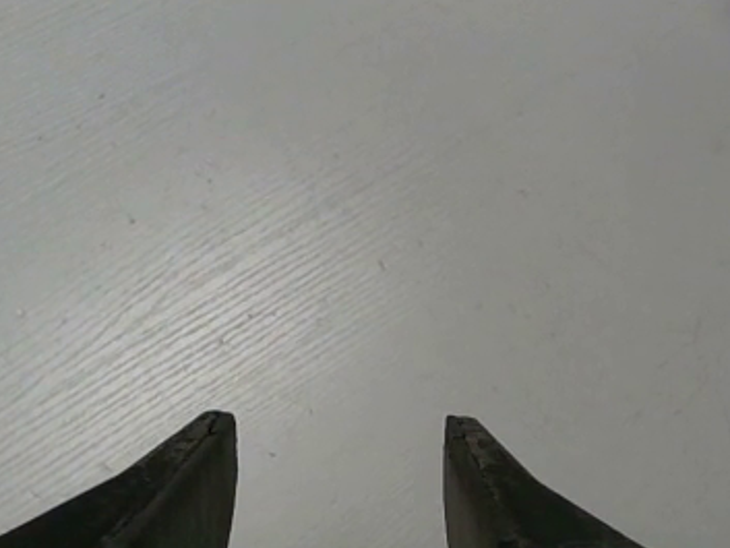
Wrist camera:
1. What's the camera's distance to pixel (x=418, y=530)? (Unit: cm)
38.5 centimetres.
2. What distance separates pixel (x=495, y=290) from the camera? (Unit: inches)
16.9 inches.
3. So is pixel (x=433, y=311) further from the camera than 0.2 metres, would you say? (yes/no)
Yes.
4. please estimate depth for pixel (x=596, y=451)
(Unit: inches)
16.3 inches.
